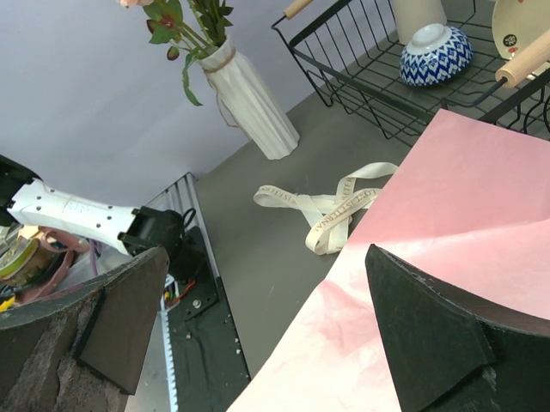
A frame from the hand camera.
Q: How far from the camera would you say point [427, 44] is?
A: 52.9 cm
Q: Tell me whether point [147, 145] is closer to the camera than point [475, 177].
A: No
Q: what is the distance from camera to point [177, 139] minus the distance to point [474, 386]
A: 70.7 cm
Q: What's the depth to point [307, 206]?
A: 56.1 cm
